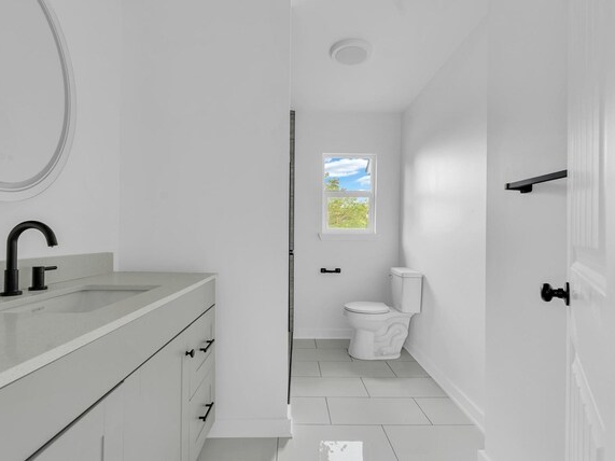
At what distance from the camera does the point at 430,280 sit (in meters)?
2.93

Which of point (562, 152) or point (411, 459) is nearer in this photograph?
point (562, 152)

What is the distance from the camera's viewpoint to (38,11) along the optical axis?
4.25ft

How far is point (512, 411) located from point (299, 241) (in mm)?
2551

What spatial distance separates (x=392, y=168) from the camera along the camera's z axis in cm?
378

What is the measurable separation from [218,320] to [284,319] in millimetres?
375

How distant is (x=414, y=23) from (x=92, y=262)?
2.39 metres

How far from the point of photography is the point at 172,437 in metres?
1.17

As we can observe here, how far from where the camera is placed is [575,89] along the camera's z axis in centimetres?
71

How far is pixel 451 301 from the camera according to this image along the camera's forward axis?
253 centimetres

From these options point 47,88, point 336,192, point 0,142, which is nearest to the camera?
point 0,142

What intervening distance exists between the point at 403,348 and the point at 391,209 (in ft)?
4.79

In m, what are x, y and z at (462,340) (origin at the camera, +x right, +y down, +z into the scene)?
(1.05, 0.75, 2.33)

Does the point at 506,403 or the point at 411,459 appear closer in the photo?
the point at 506,403

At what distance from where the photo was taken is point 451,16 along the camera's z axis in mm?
2170

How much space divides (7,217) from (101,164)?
620mm

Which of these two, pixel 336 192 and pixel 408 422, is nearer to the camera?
pixel 408 422

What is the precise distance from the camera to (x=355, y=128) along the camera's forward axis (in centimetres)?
377

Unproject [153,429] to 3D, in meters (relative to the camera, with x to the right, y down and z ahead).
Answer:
(-0.46, 0.59, 1.00)

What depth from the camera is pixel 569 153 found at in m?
0.78

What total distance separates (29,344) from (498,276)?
163 centimetres

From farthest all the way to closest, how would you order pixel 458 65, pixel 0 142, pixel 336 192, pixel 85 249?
pixel 336 192 > pixel 458 65 > pixel 85 249 > pixel 0 142

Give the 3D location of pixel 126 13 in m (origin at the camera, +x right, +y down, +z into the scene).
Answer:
(-1.02, -1.22, 1.87)
